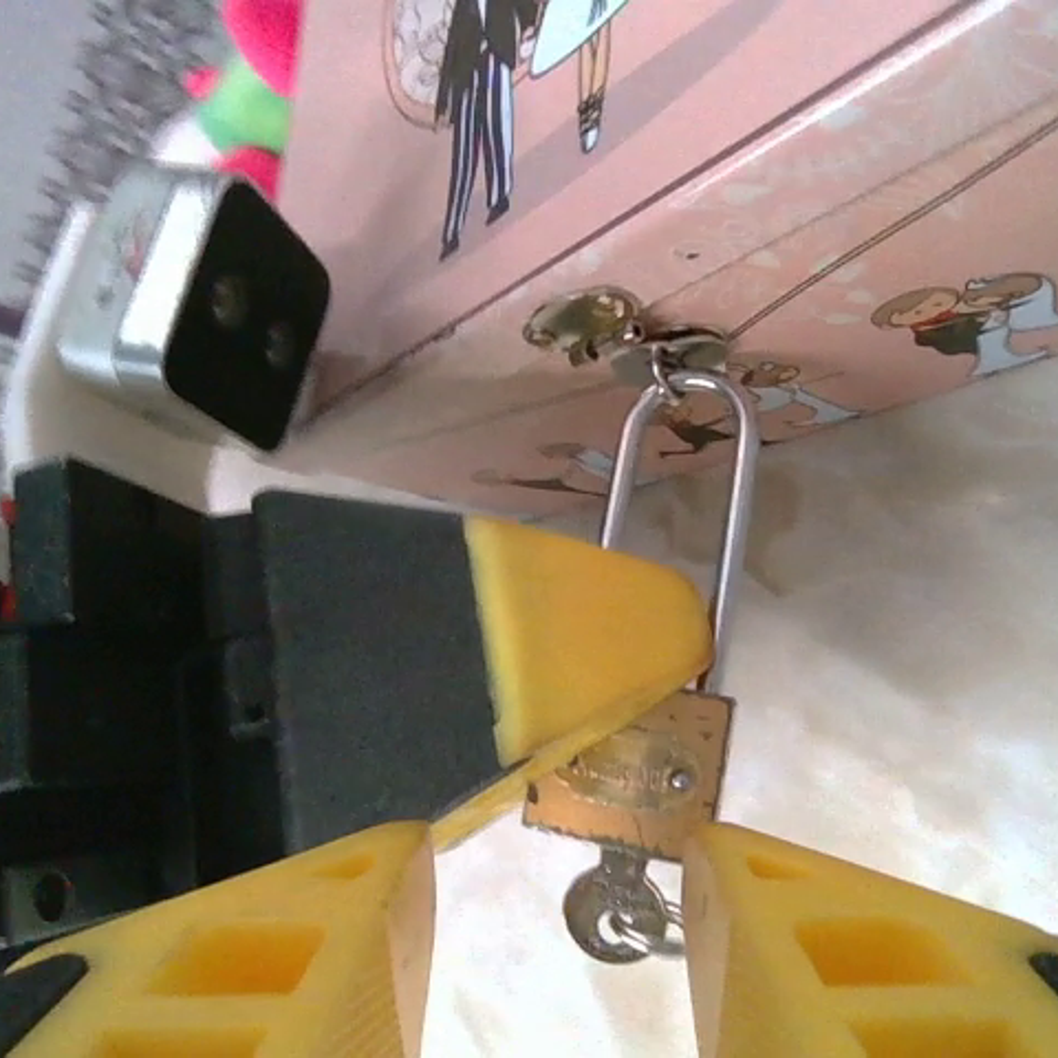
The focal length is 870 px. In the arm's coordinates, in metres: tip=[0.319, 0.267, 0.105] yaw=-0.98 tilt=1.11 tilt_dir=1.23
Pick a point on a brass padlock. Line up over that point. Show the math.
Brass padlock: pixel (633, 763)
Going straight down, the gripper lands at: (971, 859)
Error right in the image ≈ -0.019 m
Error up in the image ≈ 0.014 m
Image right, in the arm's axes = (cos(yaw), sin(yaw)) = (cos(-0.98), sin(-0.98)) = (0.557, -0.830)
Image up, in the arm's axes = (-sin(yaw), cos(yaw)) = (0.830, 0.557)
Move = error right · image right + error up · image up = -0.019 · (0.557, -0.830) + 0.014 · (0.830, 0.557) = (0.001, 0.024) m
Target = tip + move = (0.319, 0.267) + (0.001, 0.024) = (0.320, 0.291) m
Length of the move = √(0.001² + 0.024²) = 0.024 m
Lined up to begin with (within 0.02 m)? 0.024 ≥ 0.02, so no
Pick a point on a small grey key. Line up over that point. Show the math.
Small grey key: pixel (609, 909)
Going straight down, the gripper lands at: (971, 859)
Error right in the image ≈ -0.028 m
Error up in the image ≈ -0.006 m
Image right, in the arm's axes = (cos(yaw), sin(yaw)) = (cos(-0.98), sin(-0.98)) = (0.557, -0.830)
Image up, in the arm's axes = (-sin(yaw), cos(yaw)) = (0.830, 0.557)
Move = error right · image right + error up · image up = -0.028 · (0.557, -0.830) + (-0.006) · (0.830, 0.557) = (-0.021, 0.020) m
Target = tip + move = (0.319, 0.267) + (-0.021, 0.020) = (0.298, 0.287) m
Length of the move = √((-0.021)² + 0.020²) = 0.029 m
Lined up to begin with (within 0.02 m)? 0.029 ≥ 0.02, so no
